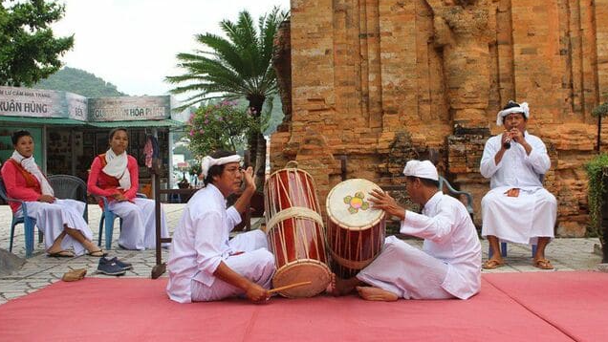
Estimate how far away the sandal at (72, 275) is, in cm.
557.0
